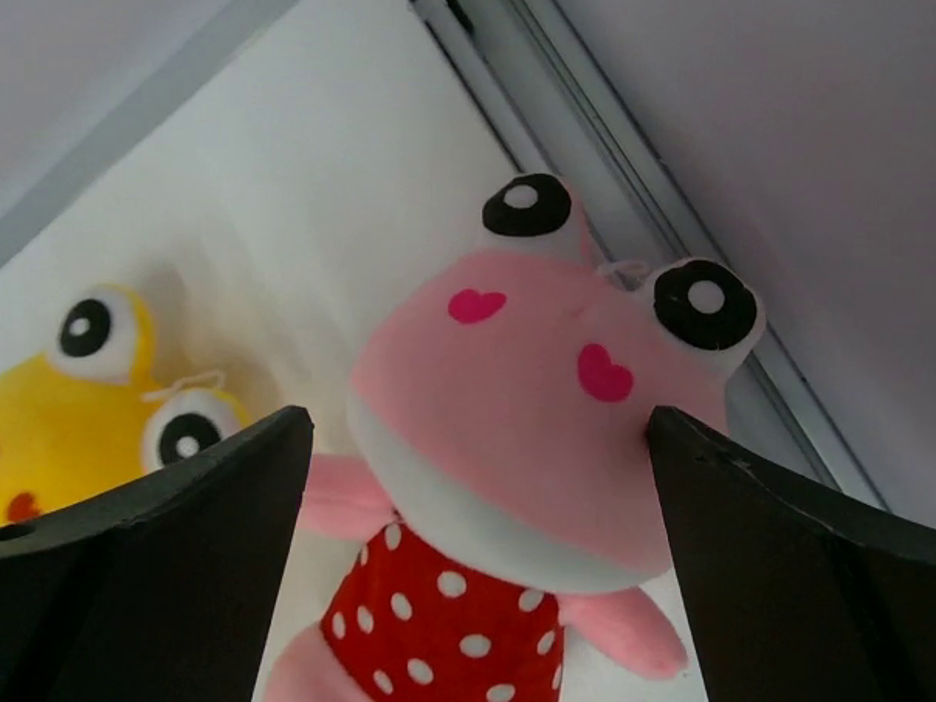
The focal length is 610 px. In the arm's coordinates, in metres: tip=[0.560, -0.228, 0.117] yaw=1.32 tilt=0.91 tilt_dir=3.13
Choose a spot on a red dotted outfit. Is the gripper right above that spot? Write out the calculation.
Red dotted outfit: at (423, 628)
Where the gripper would land: (479, 417)
Gap right in the image ≈ -0.024 m
Gap up in the image ≈ -0.065 m
Image right, in the arm's axes = (cos(yaw), sin(yaw)) = (cos(1.32), sin(1.32)) = (0.248, 0.969)
Image up, in the arm's axes = (-sin(yaw), cos(yaw)) = (-0.969, 0.248)
Move = gap right × image right + gap up × image up = -0.024 × (0.248, 0.969) + (-0.065) × (-0.969, 0.248) = (0.057, -0.039) m
New position = tip + move = (0.560, -0.228) + (0.057, -0.039) = (0.617, -0.267) m
Length of the move = √(0.057² + (-0.039)²) = 0.069 m
Lined up (within 0.02 m)? 0.069 ≥ 0.02, so no
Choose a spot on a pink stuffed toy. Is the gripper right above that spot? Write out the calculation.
Pink stuffed toy: at (499, 493)
Where the gripper would land: (479, 417)
Gap right in the image ≈ 0.006 m
Gap up in the image ≈ -0.017 m
Image right, in the arm's axes = (cos(yaw), sin(yaw)) = (cos(1.32), sin(1.32)) = (0.248, 0.969)
Image up, in the arm's axes = (-sin(yaw), cos(yaw)) = (-0.969, 0.248)
Move = gap right × image right + gap up × image up = 0.006 × (0.248, 0.969) + (-0.017) × (-0.969, 0.248) = (0.018, 0.002) m
New position = tip + move = (0.560, -0.228) + (0.018, 0.002) = (0.578, -0.226) m
Length of the move = √(0.018² + 0.002²) = 0.018 m
Lined up (within 0.02 m)? 0.018 < 0.02, so yes
